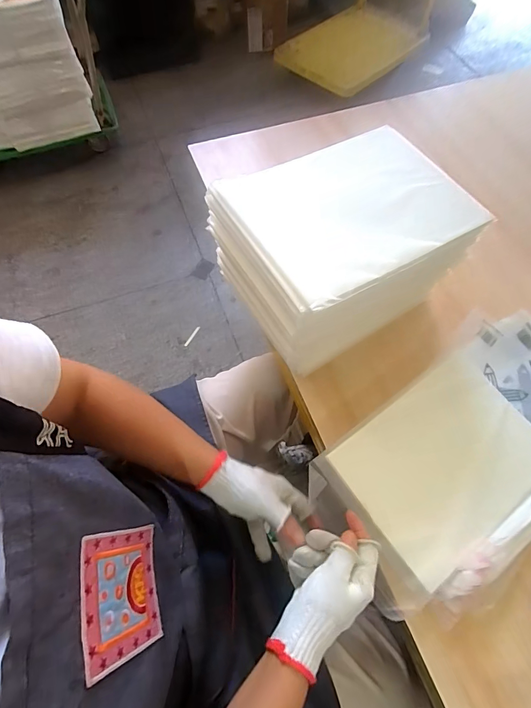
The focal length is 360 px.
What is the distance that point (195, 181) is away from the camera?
5.793ft

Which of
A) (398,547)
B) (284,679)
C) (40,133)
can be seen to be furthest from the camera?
(40,133)

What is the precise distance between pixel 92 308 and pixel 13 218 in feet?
2.135

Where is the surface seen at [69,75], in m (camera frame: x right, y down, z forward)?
(-0.794, -1.129, 1.449)

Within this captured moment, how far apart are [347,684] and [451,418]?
14.34 inches

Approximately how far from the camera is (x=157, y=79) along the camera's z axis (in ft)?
6.688

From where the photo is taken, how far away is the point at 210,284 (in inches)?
63.62

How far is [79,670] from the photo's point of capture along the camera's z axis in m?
0.208

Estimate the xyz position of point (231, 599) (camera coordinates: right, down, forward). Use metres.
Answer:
(-0.043, 0.309, 0.450)

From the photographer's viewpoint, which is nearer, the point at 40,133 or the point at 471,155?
the point at 471,155

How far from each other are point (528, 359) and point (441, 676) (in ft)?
1.377

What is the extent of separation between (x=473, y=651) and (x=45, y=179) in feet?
7.210

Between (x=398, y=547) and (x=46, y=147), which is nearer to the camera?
(x=398, y=547)

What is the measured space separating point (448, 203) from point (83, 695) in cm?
52.5

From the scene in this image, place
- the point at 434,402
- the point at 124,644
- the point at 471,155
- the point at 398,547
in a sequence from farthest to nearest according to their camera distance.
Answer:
the point at 471,155 > the point at 434,402 > the point at 398,547 > the point at 124,644

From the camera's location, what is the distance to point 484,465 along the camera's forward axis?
1.525ft

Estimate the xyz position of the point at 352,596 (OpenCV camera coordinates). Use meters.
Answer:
(0.084, 0.235, 0.345)

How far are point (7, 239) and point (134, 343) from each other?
2.830 ft

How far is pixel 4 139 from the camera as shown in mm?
1548

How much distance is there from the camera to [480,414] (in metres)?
0.491

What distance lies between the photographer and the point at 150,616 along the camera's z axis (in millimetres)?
275

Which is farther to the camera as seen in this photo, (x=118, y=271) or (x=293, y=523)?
(x=118, y=271)

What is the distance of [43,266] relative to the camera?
1585 millimetres
